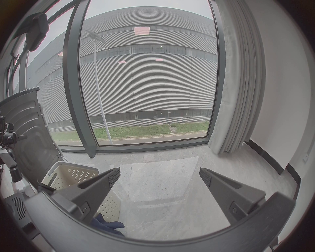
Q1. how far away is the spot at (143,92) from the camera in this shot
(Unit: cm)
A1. 75 cm

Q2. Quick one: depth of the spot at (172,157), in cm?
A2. 85 cm

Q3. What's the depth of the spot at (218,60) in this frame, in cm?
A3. 66 cm

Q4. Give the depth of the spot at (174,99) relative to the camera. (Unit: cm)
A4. 82 cm

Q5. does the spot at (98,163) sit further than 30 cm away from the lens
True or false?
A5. true

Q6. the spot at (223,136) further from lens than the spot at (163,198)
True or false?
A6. true

